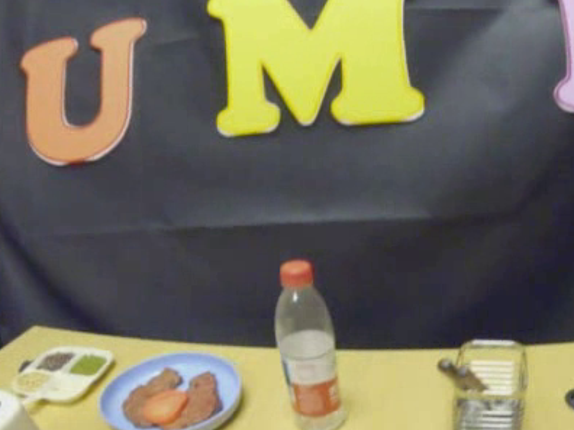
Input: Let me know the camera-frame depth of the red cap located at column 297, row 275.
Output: 47.3 centimetres.
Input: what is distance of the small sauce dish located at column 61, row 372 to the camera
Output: 67.3 centimetres.
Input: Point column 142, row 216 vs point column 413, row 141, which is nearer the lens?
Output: Point column 413, row 141.
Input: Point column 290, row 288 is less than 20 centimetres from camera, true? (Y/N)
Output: N.
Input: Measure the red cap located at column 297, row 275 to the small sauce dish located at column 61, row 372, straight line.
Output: 50.1 centimetres.
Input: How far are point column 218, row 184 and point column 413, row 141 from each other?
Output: 35.2 centimetres.
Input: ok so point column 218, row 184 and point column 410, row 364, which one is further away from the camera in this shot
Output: Point column 218, row 184.
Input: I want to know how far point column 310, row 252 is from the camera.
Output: 80.9 centimetres.
